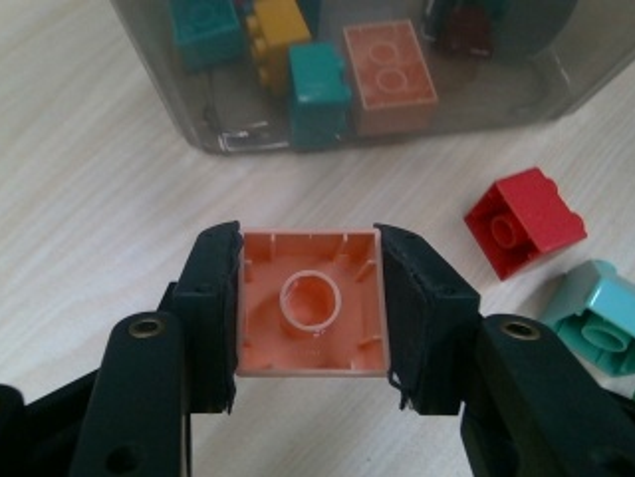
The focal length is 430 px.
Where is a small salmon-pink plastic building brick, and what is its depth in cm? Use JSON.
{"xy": [397, 100], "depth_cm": 17.4}
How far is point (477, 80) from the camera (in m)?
0.17
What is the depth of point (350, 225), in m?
0.19
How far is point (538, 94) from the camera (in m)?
0.18
